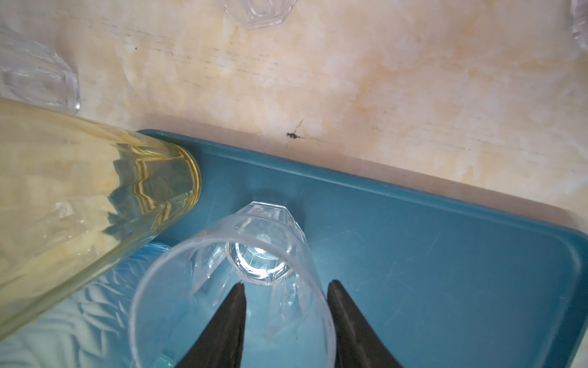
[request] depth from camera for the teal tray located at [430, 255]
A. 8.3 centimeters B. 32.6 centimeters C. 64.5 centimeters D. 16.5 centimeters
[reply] D
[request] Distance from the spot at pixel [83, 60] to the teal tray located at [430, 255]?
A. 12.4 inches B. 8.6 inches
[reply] A
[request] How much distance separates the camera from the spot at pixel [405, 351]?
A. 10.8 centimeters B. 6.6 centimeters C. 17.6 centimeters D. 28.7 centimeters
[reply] C
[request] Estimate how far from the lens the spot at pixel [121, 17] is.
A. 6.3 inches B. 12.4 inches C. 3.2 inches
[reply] A
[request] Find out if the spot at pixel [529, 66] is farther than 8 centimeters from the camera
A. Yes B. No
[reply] A
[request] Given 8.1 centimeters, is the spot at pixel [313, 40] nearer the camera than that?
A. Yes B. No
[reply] B
